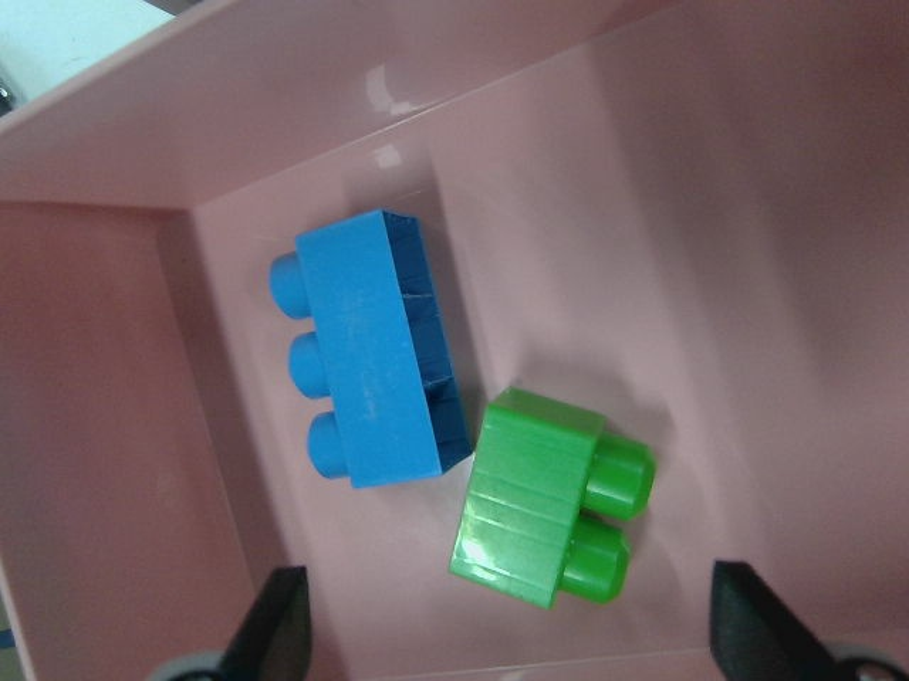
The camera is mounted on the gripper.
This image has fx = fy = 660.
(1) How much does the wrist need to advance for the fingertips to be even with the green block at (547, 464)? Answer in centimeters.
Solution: 5.9cm or so.
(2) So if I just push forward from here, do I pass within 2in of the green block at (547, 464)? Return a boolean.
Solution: true
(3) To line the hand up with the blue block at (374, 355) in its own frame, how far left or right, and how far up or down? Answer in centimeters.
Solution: It's 4.1cm to the left and 4.4cm up.
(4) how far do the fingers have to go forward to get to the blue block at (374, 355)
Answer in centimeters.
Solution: About 7.8cm, forward only.
